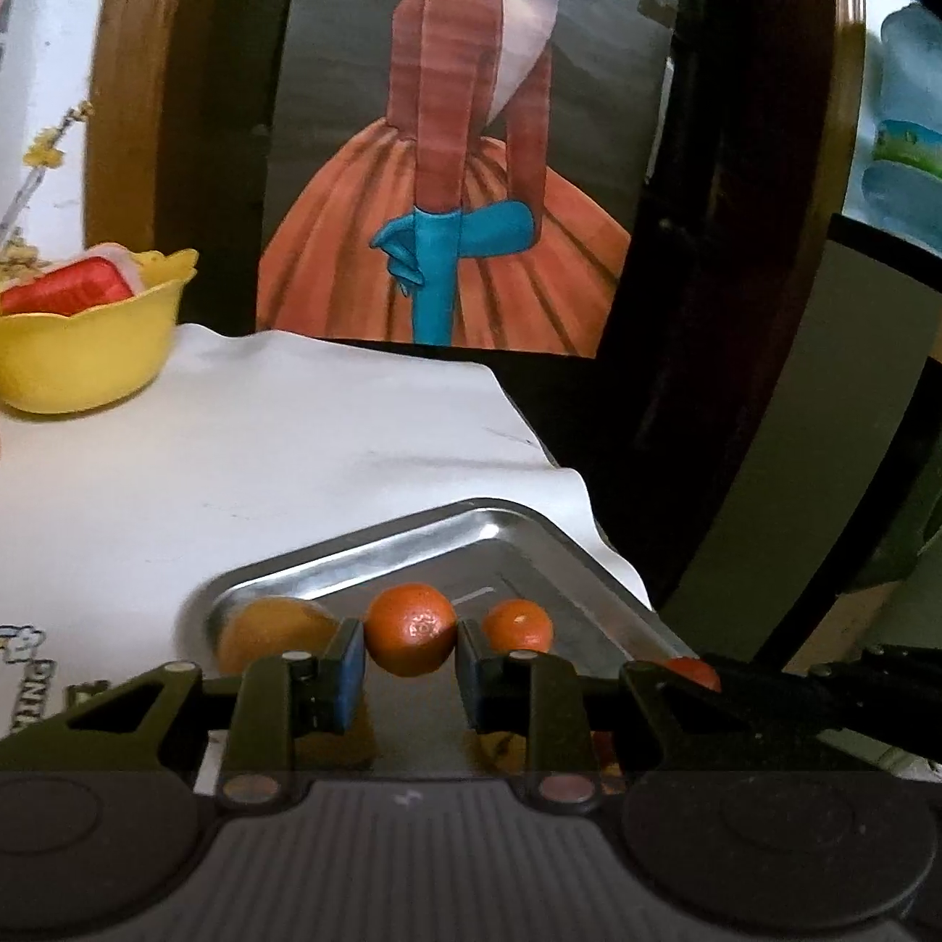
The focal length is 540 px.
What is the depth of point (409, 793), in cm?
5.9
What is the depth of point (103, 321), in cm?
30.4
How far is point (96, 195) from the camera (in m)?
0.40
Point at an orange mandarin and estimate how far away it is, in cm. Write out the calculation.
Location: (412, 629)
Edge pixels: (410, 582), (410, 677)
Span in pixels = 677 - 582 = 95 px
True span ≈ 2.8 cm
Distance = focal length × true span / span in pixels = 540 × 2.8 / 95 = 15.9 cm
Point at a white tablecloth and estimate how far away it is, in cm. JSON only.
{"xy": [231, 449], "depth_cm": 35.8}
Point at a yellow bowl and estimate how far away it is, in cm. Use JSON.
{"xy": [90, 351], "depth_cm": 31.6}
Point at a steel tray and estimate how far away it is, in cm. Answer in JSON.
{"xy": [477, 518], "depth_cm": 30.5}
